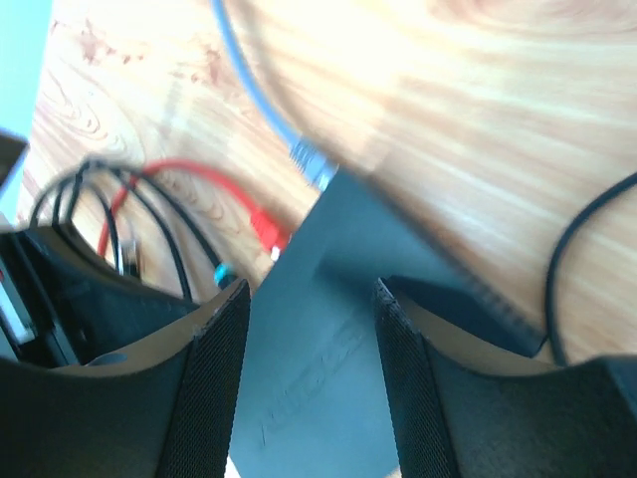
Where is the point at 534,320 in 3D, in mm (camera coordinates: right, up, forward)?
(81, -30, 140)

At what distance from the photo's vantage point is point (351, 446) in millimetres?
159

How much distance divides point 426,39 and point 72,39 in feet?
1.20

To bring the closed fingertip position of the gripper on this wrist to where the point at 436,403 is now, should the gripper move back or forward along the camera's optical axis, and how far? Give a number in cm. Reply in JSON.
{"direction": "back", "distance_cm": 7.3}

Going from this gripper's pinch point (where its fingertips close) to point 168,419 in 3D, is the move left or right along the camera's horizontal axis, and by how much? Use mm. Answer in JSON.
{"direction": "left", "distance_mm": 25}

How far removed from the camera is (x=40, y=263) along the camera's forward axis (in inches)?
7.17

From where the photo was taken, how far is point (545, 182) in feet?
0.45

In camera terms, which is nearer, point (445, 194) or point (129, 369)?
point (129, 369)

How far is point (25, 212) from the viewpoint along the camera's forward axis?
1.481 ft

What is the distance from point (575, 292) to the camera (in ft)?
0.43

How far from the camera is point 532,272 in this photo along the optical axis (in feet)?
0.46

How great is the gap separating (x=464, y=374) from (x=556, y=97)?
0.391ft

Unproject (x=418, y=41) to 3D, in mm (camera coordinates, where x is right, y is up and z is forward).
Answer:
(45, 84, 165)

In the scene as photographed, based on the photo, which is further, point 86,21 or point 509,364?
point 86,21

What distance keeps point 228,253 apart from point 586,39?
198 mm

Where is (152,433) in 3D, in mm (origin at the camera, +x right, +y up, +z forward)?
(-26, -32, 62)

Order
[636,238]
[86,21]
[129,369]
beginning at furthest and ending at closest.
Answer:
1. [86,21]
2. [636,238]
3. [129,369]

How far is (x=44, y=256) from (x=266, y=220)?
108 millimetres

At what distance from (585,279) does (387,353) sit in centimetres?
7.3

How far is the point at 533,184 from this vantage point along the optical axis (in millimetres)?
139

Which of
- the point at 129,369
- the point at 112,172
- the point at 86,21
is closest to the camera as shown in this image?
the point at 129,369

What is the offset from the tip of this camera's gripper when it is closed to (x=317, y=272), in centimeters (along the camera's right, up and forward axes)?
(0.2, 0.5, 2.1)

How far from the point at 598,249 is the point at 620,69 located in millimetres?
59

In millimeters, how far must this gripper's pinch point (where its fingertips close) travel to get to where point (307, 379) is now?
49

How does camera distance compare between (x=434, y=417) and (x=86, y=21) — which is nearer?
(x=434, y=417)

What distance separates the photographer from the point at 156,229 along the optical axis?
11.31 inches

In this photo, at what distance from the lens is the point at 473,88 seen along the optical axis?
152 mm
